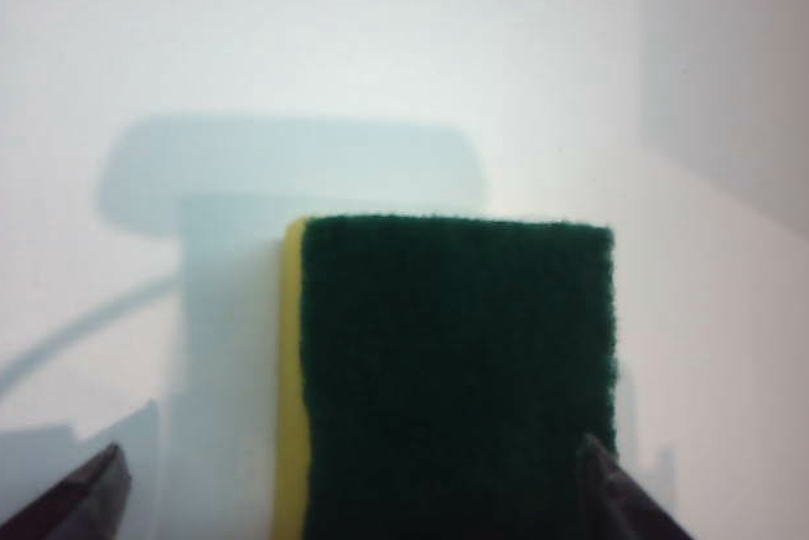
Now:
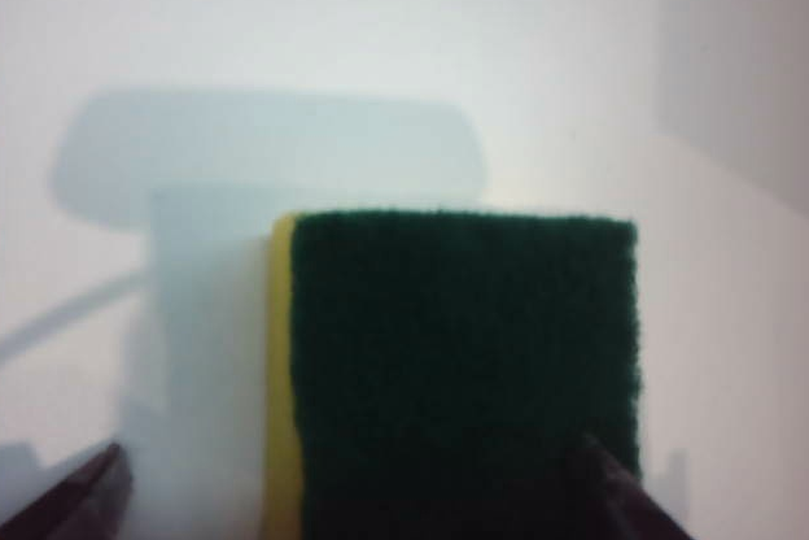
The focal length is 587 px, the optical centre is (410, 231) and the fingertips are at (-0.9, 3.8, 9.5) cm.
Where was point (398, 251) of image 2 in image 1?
[397, 249]
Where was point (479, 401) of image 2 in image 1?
[470, 385]
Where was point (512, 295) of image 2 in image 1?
[499, 292]
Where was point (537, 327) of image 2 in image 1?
[522, 321]
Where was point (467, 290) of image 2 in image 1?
[458, 286]
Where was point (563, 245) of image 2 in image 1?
[545, 248]
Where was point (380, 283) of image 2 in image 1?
[381, 278]
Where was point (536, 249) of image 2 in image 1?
[521, 251]
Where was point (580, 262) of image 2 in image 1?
[561, 264]
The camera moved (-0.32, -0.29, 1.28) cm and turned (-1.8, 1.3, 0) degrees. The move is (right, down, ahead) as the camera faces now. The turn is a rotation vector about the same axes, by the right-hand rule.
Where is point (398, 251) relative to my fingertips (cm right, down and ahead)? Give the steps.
In image 1: (397, 249)
Lens distortion: small
With the camera's turn undone = (397, 249) rotated by (1.8, -1.3, 0) degrees = (384, 231)
Parallax in y = 231 - 251 = -20 px
Pixels from centre = 231 - 231 = 0 px
Depth = (focal length × move down - pixels from centre × move ahead) / parallax = (587 × (-0.29) - 0 × 1.28) / (-20) = (-170.23 - 0) / (-20) = -170.23 / (-20) = 8.5 cm
Right of the camera = (x - centre x) × depth / focal length = (398 - 410) × 8.5 / 587 = -0.2 cm
Down from the camera = (y - centre y) × depth / focal length = (251 - 231) × 8.5 / 587 = 0.3 cm
Offset = (right, down, depth) - fingertips = (-0.2, 0.3, 8.5) - (-0.9, 3.8, 9.5) = (0.7, -3.5, -1.0) cm
Between the fingers? no
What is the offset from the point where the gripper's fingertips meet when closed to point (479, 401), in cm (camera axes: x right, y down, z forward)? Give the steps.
In image 1: (470, 385)
Lens distortion: small
With the camera's turn undone = (470, 385) rotated by (1.8, -1.3, 0) degrees = (456, 365)
Parallax in y = 365 - 401 = -36 px
Pixels from centre = 365 - 231 = 134 px
Depth = (focal length × move down - pixels from centre × move ahead) / parallax = (587 × (-0.29) - 134 × 1.28) / (-36) = (-170.23 - 171.52) / (-36) = -341.75 / (-36) = 9.5 cm
Right of the camera = (x - centre x) × depth / focal length = (479 - 410) × 9.5 / 587 = 1.1 cm
Down from the camera = (y - centre y) × depth / focal length = (401 - 231) × 9.5 / 587 = 2.8 cm
Offset = (right, down, depth) - fingertips = (1.1, 2.8, 9.5) - (-0.9, 3.8, 9.5) = (2.0, -1.0, 0.0) cm
Between the fingers? maybe
